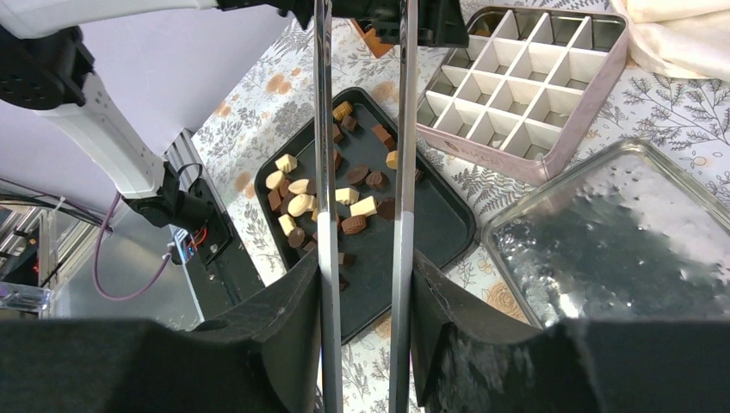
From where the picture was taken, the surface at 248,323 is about 7.3 centimetres away.
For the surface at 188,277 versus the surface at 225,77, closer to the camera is the surface at 188,277.
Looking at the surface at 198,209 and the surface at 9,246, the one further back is the surface at 9,246.
